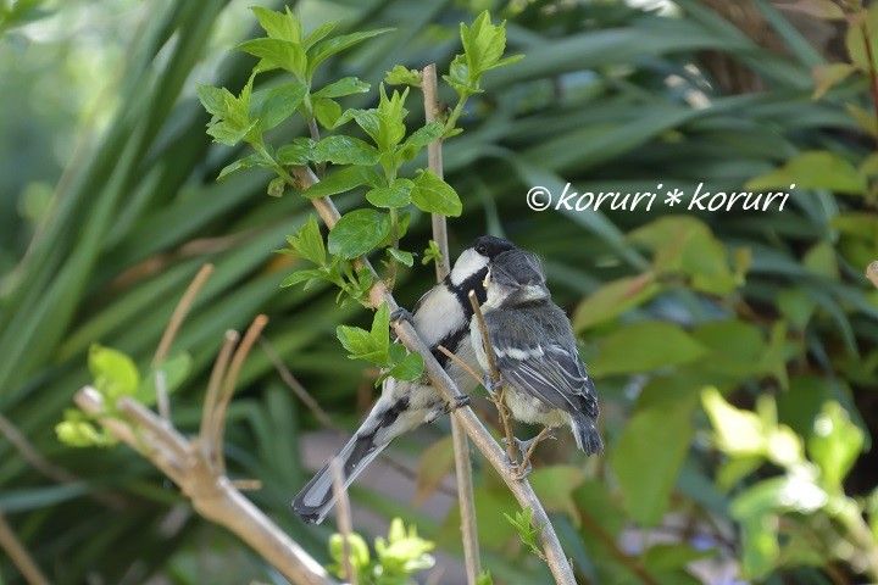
(1) Which lies at the greater depth: the surface at [794, 400] or the dry stick at [495, 379]?
Solution: the surface at [794, 400]
(2) What's the depth to the bird at [417, 394]? Spell it out.
Solution: eight hundred thirty-three millimetres
(3) Camera distance of the young green leaf at [337, 46]? Spell it out.
Solution: seven hundred twenty-one millimetres
(4) What distance is the surface at [526, 300] from the camera at? Spell it out.
Solution: seven hundred ninety-nine millimetres
